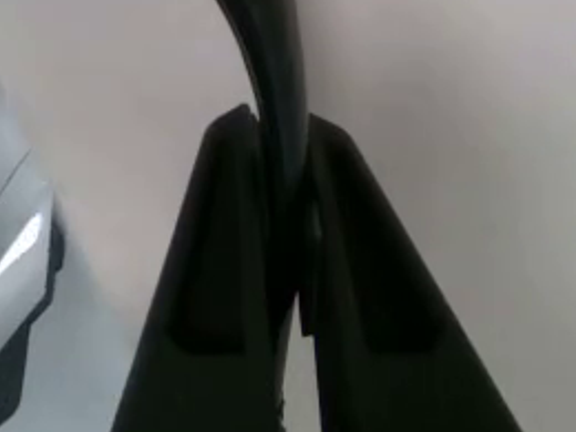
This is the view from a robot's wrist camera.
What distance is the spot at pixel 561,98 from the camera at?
13.0 cm

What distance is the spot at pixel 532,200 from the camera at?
13.6 cm

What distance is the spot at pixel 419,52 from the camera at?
12.6 cm

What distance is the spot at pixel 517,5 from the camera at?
12.4 cm

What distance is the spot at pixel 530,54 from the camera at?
12.7 cm

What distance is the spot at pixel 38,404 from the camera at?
86.2 cm

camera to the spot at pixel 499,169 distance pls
13.4 cm

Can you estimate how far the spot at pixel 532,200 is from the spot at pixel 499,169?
0.9 cm

